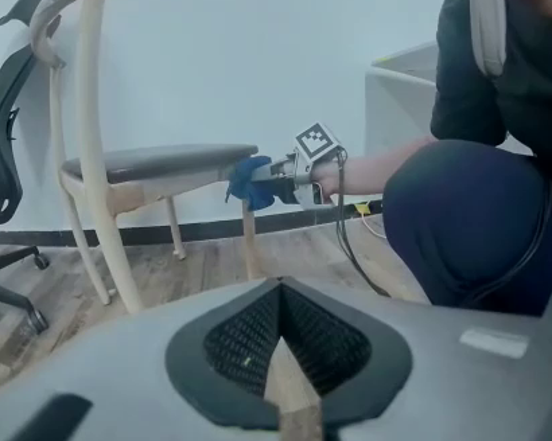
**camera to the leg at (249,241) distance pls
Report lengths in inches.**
22.8

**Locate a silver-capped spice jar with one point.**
No silver-capped spice jar visible.

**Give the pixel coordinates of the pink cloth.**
No pink cloth in view.

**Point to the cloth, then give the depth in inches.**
(251,187), 16.5 inches

